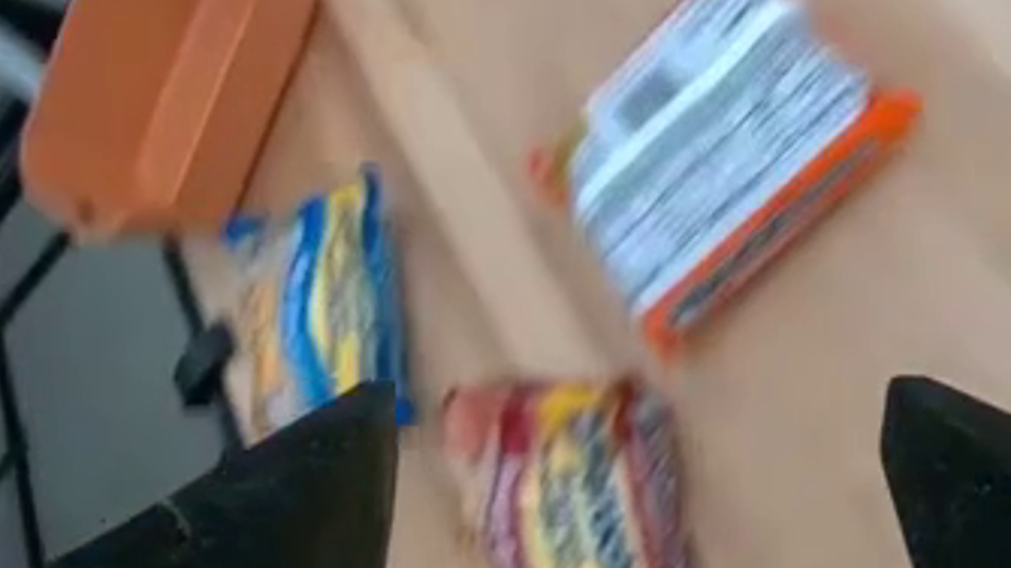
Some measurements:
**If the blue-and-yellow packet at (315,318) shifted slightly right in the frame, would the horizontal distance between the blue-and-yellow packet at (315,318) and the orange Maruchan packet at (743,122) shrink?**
Yes.

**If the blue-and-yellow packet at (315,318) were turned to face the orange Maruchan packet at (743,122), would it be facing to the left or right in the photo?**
Right.

